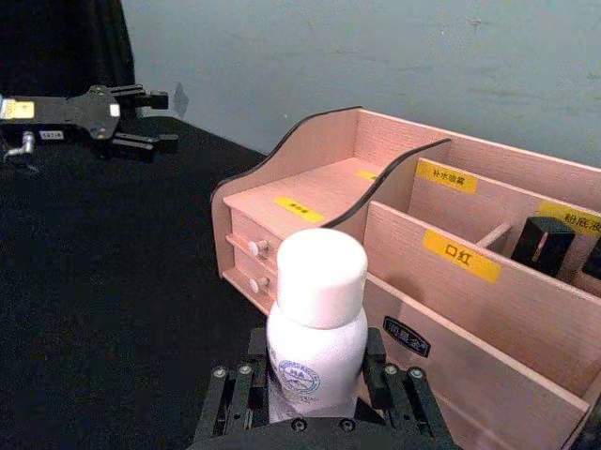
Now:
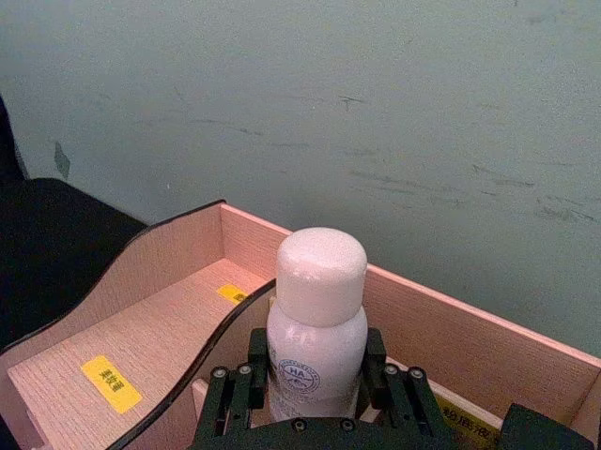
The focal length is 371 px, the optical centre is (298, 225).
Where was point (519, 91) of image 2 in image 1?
out of view
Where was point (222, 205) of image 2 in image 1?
[359, 110]
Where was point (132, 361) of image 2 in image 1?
[308, 201]
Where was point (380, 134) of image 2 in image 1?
[502, 52]
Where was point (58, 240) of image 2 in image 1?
[190, 157]
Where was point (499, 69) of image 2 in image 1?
out of view
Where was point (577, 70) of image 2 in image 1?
out of view
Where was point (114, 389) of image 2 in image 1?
[302, 212]
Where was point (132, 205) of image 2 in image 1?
[246, 136]
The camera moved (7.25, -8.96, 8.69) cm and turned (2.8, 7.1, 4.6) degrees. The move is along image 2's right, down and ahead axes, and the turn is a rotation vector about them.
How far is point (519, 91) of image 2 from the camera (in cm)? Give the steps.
Match in image 1: out of view, so can't triangulate
Depth ≈ 22.6 cm
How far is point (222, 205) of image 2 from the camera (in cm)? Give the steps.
Match in image 1: (359, 110)
Lens distortion: small
Without the rotation = (359, 110) rotated by (-2.8, -7.1, -4.6) degrees = (304, 128)
Parallax in x = 304 − 222 = 82 px
Pixels from centre = 304 − 298 = 6 px
Depth = (focal length × move right − pixels from centre × move ahead) ÷ parallax = (371 × 7.25 − 6 × 8.69) ÷ 82 = (2689.75 − 52.14) ÷ 82 = 2637.61 ÷ 82 = 32.2 cm
